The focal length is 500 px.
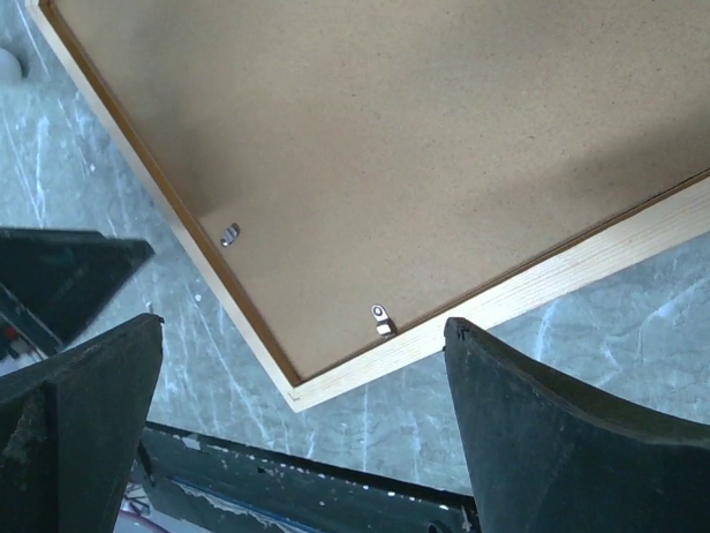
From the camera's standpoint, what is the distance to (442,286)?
0.24 meters

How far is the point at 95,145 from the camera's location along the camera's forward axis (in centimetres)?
37.7

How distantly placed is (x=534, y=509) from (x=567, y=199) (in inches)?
5.33

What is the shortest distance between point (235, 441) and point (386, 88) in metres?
0.33

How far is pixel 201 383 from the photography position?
42.0 cm

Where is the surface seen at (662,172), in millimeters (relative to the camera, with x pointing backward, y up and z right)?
(-174, 32, 103)

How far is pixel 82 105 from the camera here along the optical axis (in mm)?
367

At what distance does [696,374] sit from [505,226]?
3.44 inches

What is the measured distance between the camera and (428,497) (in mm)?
305

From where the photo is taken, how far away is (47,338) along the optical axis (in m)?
0.25

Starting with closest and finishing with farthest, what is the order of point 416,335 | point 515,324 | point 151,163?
1. point 515,324
2. point 416,335
3. point 151,163

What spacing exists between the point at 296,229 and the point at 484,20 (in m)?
0.14

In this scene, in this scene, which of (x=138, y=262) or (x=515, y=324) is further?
(x=138, y=262)

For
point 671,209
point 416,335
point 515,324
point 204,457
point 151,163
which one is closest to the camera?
point 671,209

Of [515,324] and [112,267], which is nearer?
[515,324]

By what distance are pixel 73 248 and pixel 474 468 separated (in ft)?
0.78

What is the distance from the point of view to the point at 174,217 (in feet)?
1.08

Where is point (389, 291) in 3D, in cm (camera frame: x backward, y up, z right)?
(-26.1, -1.3, 1.7)

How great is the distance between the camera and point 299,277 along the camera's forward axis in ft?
0.97

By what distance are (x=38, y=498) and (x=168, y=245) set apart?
1.002ft

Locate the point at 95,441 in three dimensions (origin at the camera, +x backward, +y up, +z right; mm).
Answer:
(-102, -37, -55)

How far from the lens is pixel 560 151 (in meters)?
0.19
